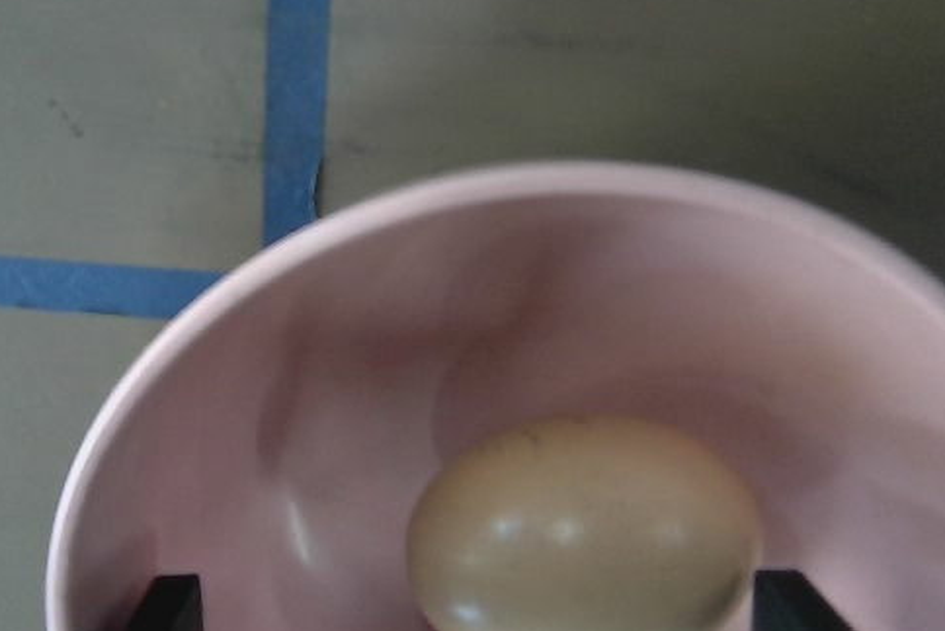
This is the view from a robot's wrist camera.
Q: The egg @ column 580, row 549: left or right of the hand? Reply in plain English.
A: Horizontally, the egg @ column 580, row 549 is offset from the gripper to the right.
